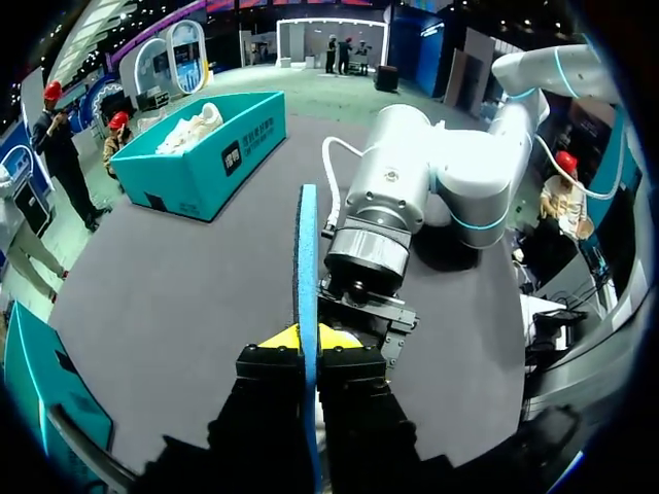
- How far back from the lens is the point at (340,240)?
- 16.6 centimeters
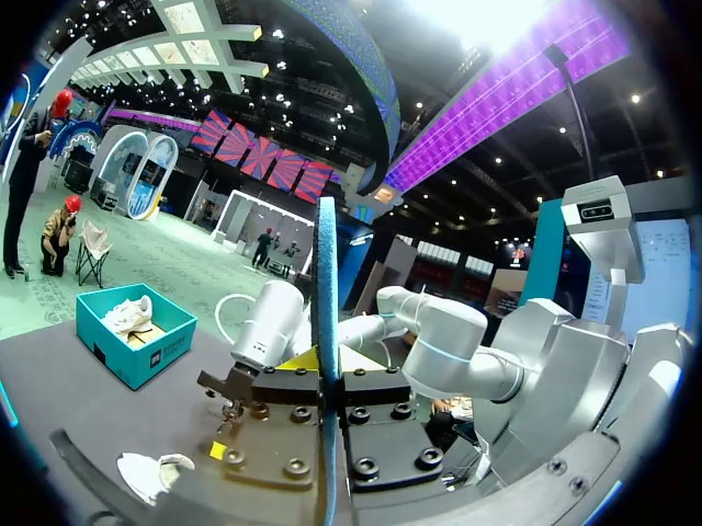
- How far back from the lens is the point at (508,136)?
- 348.7 centimeters
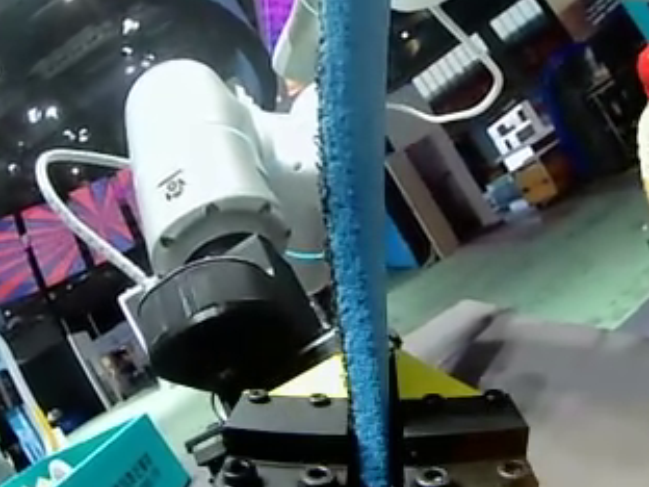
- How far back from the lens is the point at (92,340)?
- 664.4 centimeters
